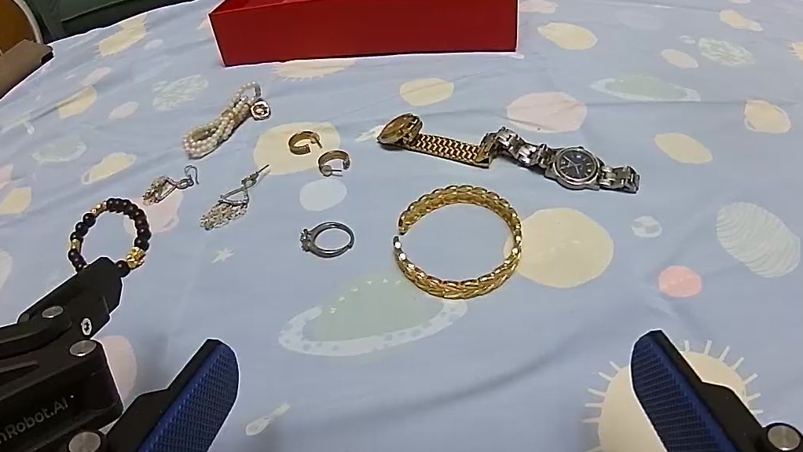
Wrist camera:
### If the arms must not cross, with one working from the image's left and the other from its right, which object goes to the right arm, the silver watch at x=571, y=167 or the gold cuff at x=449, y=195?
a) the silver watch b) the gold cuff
a) the silver watch

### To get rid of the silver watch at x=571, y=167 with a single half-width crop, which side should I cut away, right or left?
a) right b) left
a) right

